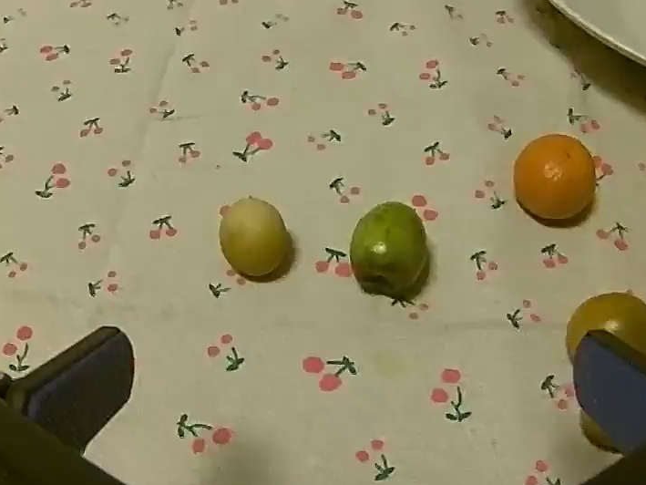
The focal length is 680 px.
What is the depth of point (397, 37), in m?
0.340
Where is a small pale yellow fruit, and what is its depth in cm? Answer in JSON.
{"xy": [253, 231], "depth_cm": 23.9}
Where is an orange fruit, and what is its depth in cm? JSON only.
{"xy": [552, 169], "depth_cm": 25.9}
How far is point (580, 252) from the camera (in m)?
0.260
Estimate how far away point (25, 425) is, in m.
0.078
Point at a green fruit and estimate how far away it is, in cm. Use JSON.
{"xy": [390, 243], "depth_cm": 23.4}
